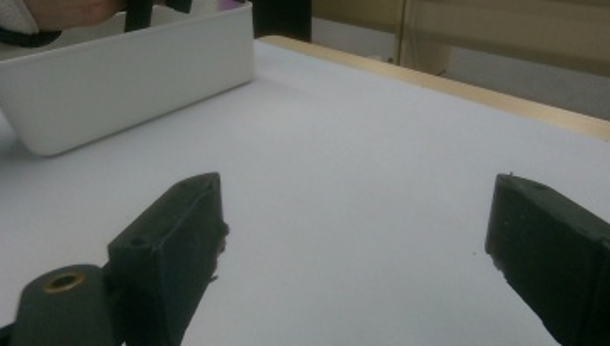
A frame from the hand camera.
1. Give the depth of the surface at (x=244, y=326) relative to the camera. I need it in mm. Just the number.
211
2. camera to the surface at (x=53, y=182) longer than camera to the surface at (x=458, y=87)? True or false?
False
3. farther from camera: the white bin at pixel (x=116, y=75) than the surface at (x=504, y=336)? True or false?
True
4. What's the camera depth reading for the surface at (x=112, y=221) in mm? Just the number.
285
